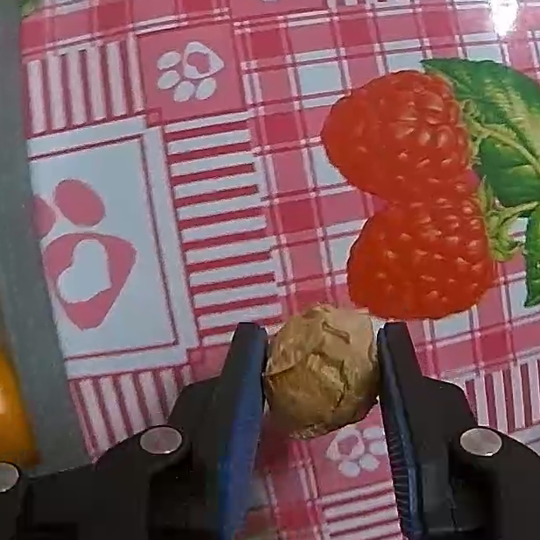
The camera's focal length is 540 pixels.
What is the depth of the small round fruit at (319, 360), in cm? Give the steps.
True size ≈ 2.7 cm
Opposite edges: (314, 306), (328, 433)
Size in the image = √((328 - 314)² + (433 - 306)²) = 128 px
Distance from the camera = focal length × true size / size in the image = 540 × 2.7 / 128 = 11.4 cm
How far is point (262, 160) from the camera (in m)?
0.157
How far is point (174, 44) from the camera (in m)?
0.154
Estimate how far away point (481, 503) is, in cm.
6.6
